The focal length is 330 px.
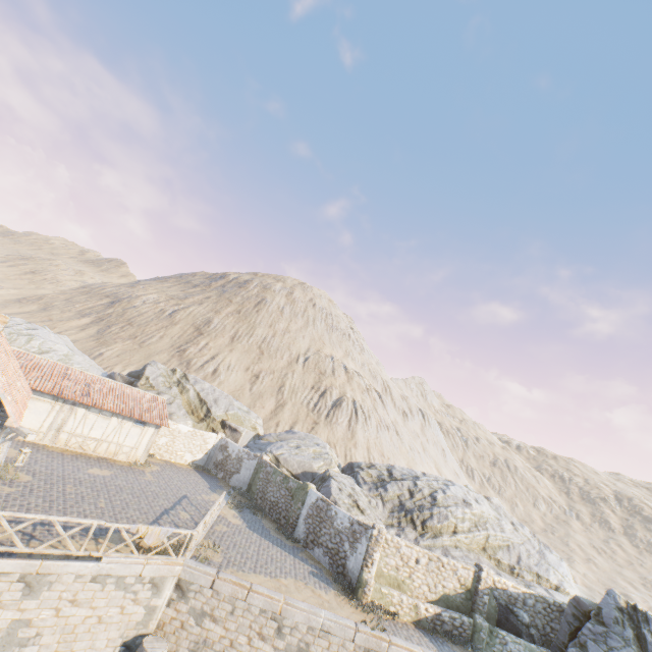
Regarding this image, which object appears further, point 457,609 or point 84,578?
point 457,609

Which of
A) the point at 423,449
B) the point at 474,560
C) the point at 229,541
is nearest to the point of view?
the point at 229,541

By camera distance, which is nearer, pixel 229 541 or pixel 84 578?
pixel 84 578

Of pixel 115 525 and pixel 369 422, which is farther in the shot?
pixel 369 422

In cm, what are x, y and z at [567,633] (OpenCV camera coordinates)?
(1165, 1479, 1570)

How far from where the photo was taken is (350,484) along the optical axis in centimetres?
2503

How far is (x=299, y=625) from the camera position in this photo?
12.9 metres

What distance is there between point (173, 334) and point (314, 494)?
52.4 m

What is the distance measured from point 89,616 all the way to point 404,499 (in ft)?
67.3

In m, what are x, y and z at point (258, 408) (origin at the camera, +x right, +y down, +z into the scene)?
(-10.96, 13.26, 52.72)

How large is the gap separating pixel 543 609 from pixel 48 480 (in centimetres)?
2589

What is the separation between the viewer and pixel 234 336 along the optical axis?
223 feet

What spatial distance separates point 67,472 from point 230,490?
35.4 ft

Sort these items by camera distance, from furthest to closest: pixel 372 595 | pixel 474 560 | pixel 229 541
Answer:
pixel 474 560 > pixel 229 541 > pixel 372 595

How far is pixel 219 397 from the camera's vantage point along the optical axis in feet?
116

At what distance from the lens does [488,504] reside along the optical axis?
93.8 feet

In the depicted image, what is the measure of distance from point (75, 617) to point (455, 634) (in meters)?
16.1

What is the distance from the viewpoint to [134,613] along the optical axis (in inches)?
468

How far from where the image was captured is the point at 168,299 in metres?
77.9

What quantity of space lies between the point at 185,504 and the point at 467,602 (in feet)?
52.9

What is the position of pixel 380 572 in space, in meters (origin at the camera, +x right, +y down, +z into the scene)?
(2.78, 12.56, 16.64)

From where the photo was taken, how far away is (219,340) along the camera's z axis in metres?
65.5

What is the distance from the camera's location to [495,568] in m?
20.9
